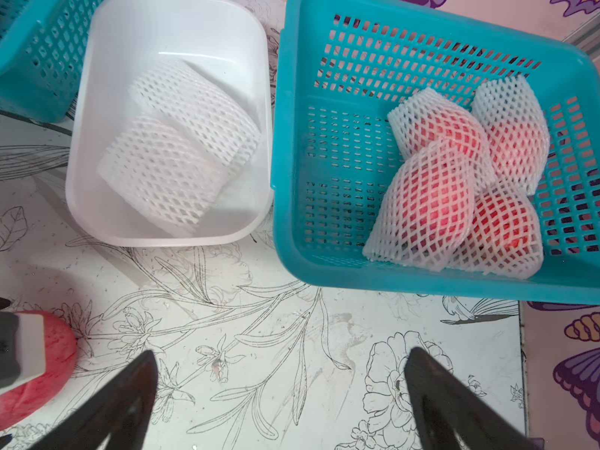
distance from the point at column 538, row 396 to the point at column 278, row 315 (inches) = 13
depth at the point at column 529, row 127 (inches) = 11
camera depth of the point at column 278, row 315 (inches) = 10
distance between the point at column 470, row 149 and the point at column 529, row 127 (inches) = 3
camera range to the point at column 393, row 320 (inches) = 11
